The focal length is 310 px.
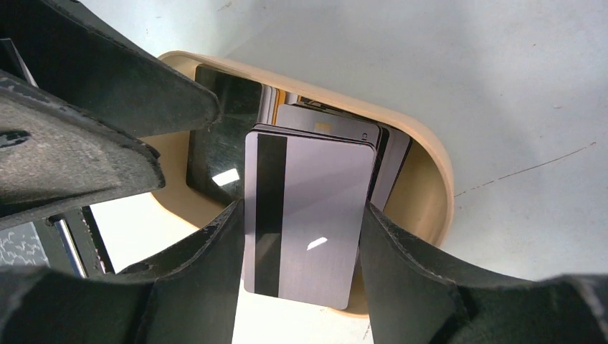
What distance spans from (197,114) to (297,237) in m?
0.072

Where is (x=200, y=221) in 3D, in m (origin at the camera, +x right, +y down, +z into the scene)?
(-0.067, 0.031, 0.196)

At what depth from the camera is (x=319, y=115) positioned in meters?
0.151

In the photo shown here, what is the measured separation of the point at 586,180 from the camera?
0.135m

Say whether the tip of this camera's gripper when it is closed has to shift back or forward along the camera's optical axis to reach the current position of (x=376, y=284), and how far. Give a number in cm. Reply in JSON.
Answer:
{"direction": "back", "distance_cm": 4.0}

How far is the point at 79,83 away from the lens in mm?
132

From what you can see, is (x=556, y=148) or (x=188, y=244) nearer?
(x=188, y=244)

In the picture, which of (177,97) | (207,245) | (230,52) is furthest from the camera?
(230,52)

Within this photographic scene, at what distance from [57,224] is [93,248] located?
0.066m

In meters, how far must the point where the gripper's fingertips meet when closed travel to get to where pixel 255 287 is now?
0.049

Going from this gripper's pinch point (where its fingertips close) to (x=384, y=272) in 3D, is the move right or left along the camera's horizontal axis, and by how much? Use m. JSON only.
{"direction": "right", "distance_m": 0.027}

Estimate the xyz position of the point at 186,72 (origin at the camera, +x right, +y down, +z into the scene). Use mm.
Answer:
(-78, -65, 200)

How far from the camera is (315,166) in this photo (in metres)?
0.130

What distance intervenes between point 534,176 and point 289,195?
0.115m

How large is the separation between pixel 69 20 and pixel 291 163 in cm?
10.4

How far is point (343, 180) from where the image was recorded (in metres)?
0.130

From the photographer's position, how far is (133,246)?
311 mm

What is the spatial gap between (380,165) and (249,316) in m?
0.180

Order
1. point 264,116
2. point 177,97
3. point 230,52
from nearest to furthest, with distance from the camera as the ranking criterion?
point 177,97 < point 264,116 < point 230,52

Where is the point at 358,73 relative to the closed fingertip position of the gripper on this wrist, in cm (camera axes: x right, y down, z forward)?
(3.0, -7.1, 2.0)

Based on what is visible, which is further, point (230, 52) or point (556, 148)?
point (230, 52)

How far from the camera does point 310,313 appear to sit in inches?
8.77

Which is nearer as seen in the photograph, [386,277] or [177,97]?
[386,277]

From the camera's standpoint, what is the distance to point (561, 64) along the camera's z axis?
131mm

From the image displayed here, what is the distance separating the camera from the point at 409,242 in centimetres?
9.3

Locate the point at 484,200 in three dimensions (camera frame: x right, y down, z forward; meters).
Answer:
(0.090, 0.014, 0.155)
